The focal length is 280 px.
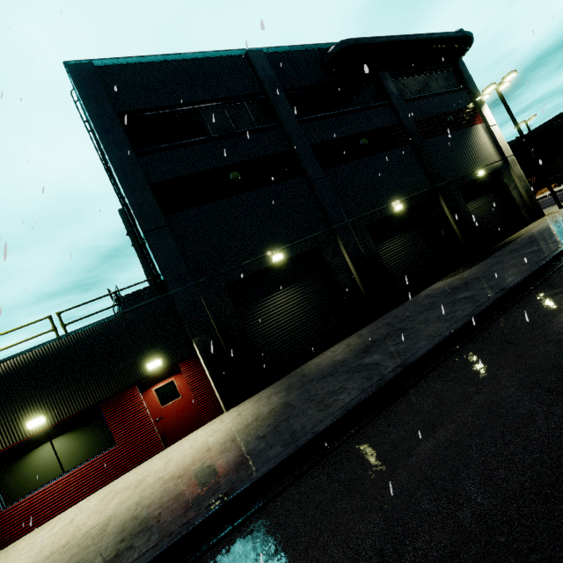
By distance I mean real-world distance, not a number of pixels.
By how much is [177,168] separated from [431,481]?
12.8 meters

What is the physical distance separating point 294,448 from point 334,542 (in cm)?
216

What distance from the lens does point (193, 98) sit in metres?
12.9

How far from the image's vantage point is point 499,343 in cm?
671

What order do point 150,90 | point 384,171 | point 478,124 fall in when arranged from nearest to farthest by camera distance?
1. point 150,90
2. point 384,171
3. point 478,124

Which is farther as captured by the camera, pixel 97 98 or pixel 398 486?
pixel 97 98

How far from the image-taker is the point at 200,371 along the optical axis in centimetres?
1059

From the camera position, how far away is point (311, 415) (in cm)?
698

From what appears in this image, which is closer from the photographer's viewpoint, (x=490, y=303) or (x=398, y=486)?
(x=398, y=486)

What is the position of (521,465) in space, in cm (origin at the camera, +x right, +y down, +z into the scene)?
(306, 235, 359)

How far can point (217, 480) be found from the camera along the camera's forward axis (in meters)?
6.08

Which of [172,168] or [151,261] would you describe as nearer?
[172,168]

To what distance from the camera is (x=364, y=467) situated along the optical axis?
190 inches

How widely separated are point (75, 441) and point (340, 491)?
8.98m

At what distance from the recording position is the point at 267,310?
40.4 ft

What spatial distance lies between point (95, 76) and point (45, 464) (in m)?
14.1

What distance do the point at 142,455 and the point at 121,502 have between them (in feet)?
7.66

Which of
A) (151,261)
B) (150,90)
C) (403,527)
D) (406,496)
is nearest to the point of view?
(403,527)

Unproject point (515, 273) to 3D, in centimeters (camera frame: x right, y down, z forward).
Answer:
(869, -31, 1048)

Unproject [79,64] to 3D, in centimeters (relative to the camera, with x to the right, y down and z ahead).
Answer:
(-806, -865, 1123)

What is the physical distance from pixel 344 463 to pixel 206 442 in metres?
5.02

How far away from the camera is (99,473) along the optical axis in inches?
354

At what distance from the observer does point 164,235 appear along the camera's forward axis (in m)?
11.0
